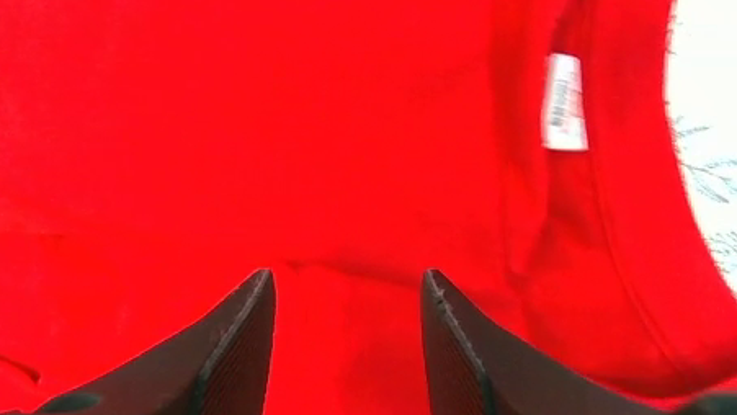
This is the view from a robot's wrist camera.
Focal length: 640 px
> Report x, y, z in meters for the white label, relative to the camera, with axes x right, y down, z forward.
(0.059, -0.027, 0.177)
